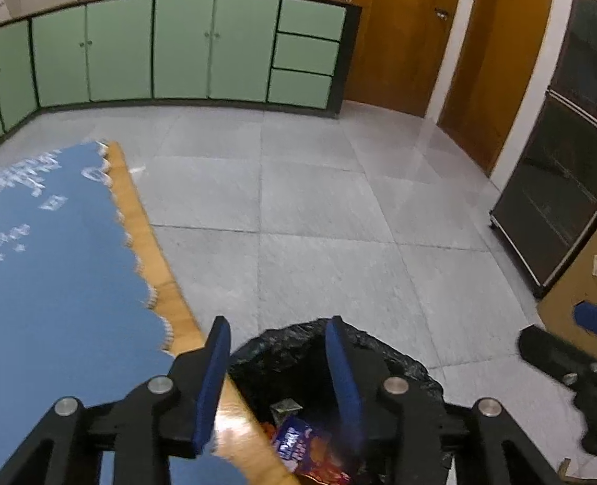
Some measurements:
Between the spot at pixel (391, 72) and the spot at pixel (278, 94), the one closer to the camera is the spot at pixel (278, 94).
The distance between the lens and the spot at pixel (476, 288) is three feet.
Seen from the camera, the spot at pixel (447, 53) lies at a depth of seven feet.
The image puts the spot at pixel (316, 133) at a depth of six feet.
